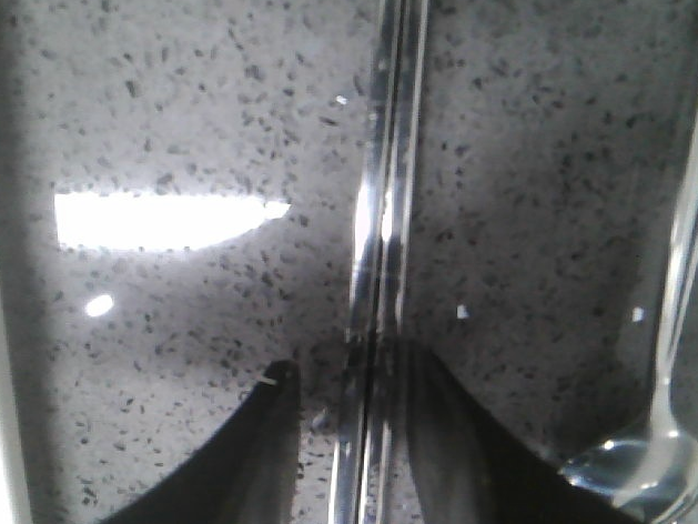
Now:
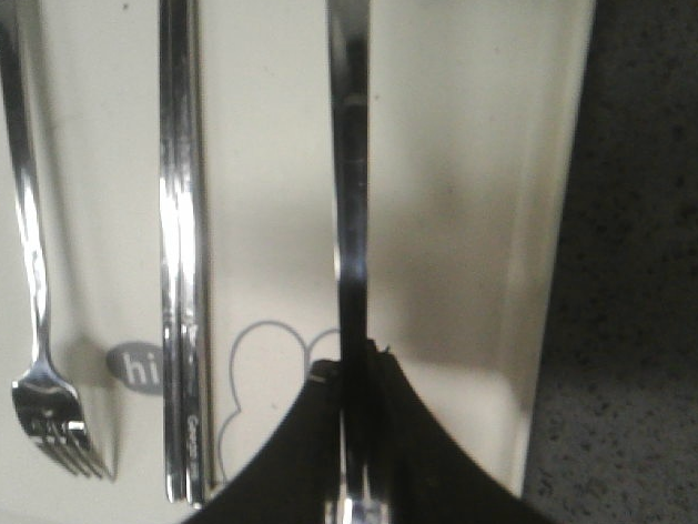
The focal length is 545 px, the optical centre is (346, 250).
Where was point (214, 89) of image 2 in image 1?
out of view
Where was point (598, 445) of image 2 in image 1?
[132, 444]
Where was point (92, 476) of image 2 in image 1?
out of view
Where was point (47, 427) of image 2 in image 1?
out of view
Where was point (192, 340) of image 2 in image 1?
out of view
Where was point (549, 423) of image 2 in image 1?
[75, 426]
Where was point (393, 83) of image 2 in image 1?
out of view
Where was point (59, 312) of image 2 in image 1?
out of view
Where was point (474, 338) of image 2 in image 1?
out of view
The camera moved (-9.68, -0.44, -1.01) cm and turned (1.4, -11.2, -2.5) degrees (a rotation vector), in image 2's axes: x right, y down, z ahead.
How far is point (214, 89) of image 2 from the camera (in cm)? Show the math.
Match in image 1: out of view, so can't triangulate
Depth by eye ≈ 14.8 cm
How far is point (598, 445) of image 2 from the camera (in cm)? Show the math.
Match in image 1: (132, 444)
Lens distortion: small
Corrected for the turn = (132, 444) rotated by (-1.4, 11.2, 2.5) degrees = (238, 441)
Disparity in x = 238 − 598 = -360 px
Pixels from centre = 238 − 346 = -108 px
Depth = (focal length × move right − pixels from centre × move ahead) ÷ disparity = (545 × (-9.68) − (-108) × (-1.01)) ÷ (-360) = (-5275.6 − 109.08) ÷ (-360) = -5384.68 ÷ (-360) = 15.0 cm
